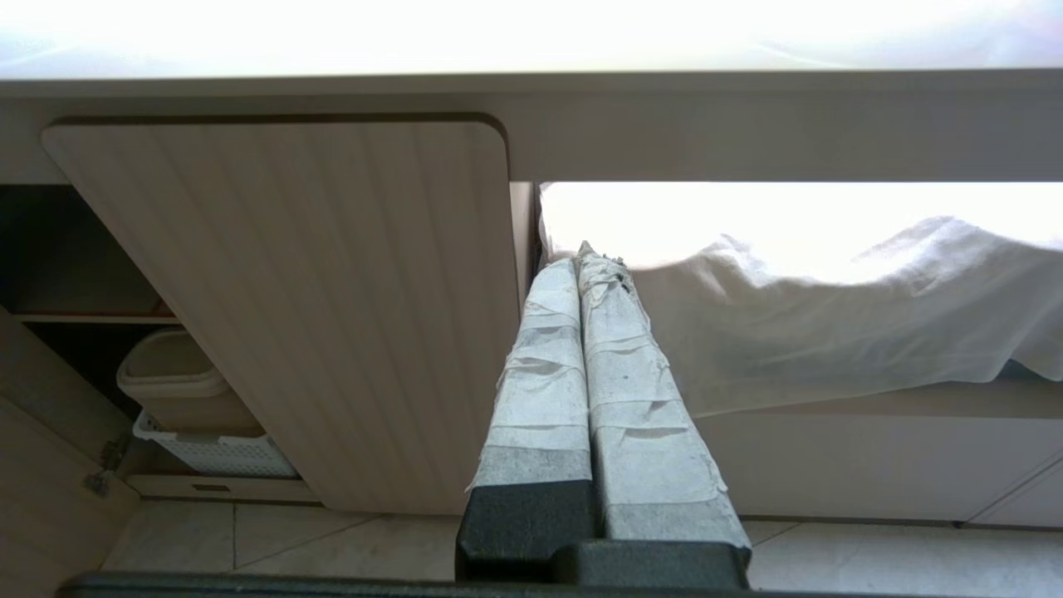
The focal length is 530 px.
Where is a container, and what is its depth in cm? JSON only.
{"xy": [171, 379], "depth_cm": 83.3}
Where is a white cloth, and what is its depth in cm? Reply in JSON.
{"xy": [832, 289], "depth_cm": 63.5}
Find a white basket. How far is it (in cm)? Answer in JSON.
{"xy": [222, 455], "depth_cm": 95.6}
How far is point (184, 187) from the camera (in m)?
0.462
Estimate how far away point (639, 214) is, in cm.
69.6
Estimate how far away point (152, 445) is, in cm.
106.0
